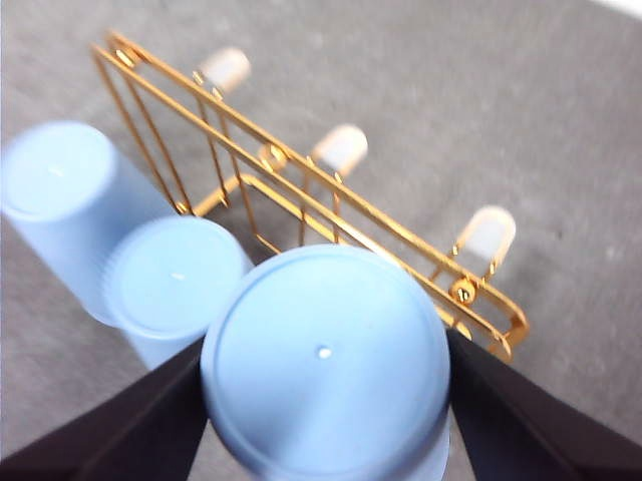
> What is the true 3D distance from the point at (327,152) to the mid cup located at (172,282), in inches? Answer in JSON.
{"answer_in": 3.6}
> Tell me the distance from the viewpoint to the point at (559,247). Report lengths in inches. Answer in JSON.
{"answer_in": 13.8}
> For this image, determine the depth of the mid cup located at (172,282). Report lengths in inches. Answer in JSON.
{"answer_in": 7.4}
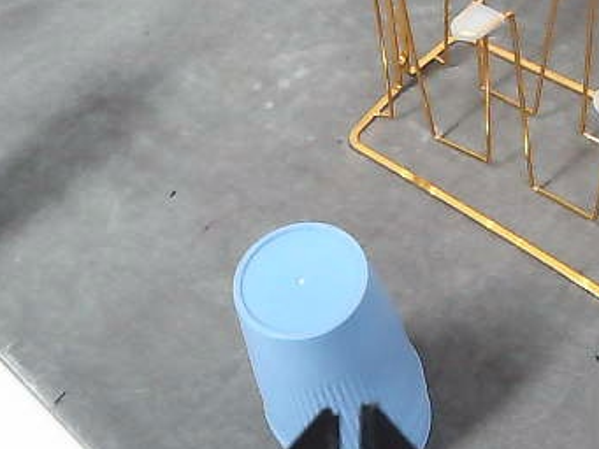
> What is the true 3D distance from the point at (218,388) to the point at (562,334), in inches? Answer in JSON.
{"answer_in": 7.8}
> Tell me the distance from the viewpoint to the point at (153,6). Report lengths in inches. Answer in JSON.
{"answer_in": 27.1}
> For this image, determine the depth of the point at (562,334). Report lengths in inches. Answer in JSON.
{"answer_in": 17.0}
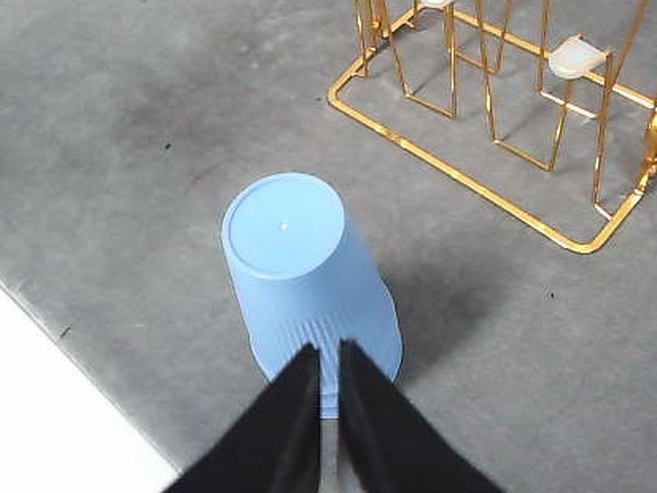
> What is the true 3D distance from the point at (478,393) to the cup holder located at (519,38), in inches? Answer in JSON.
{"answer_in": 10.9}
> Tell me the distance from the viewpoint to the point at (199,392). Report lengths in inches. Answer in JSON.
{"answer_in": 17.4}
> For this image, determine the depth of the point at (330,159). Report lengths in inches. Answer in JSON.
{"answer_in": 20.2}
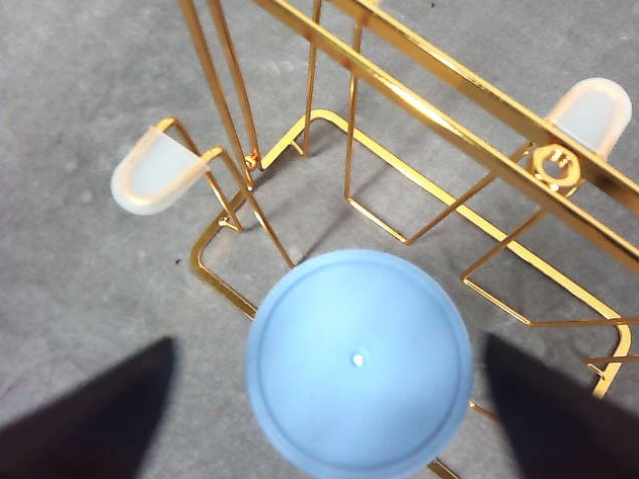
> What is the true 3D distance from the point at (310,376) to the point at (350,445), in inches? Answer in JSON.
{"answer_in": 0.7}
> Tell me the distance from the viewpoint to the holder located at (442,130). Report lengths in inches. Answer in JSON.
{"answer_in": 3.9}
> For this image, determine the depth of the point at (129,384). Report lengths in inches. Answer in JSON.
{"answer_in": 3.8}
